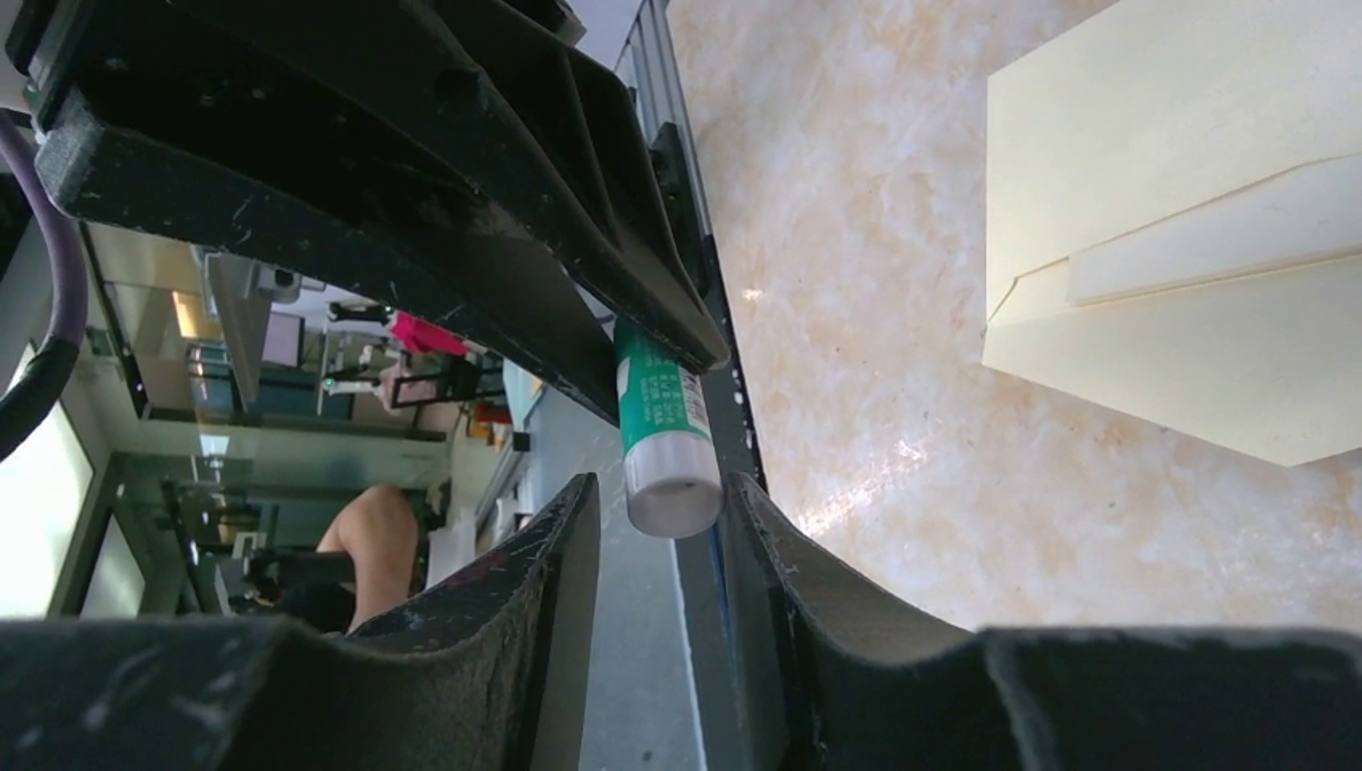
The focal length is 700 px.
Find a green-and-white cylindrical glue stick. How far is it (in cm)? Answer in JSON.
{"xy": [673, 489], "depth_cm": 13.2}
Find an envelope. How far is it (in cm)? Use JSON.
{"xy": [1174, 261], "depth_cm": 22.1}
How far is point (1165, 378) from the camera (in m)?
0.217
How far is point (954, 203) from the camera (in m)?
0.313
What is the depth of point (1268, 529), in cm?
19.3
